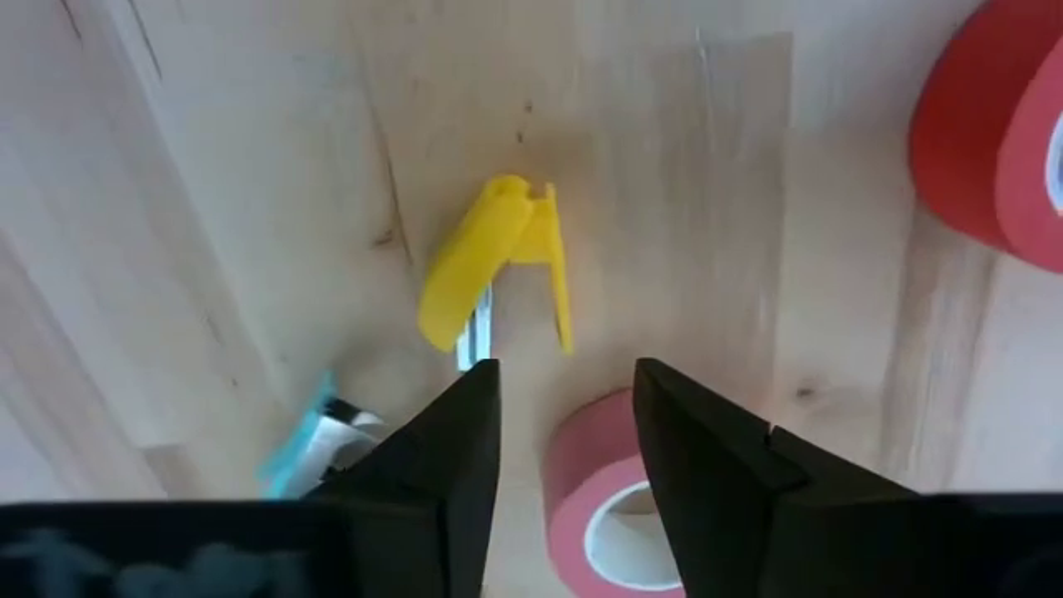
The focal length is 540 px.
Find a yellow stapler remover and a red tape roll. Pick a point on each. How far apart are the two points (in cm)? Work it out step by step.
Yellow stapler remover: at (495, 264), depth ≈ 12.1 cm
Red tape roll: at (997, 135), depth ≈ 9.8 cm
Gap across the image ≈ 9.6 cm
Depth gap = 12.1 - 9.8 = 2.3 cm
Straight-line distance = sqrt(gap across the image^2 + depth gap^2) = sqrt(9.6^2 + 2.3^2) = 9.9 cm
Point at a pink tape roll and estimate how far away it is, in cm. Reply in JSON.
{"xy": [602, 487], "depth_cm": 12.9}
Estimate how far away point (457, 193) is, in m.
0.121
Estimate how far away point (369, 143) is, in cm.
11.6
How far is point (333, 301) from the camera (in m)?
0.132
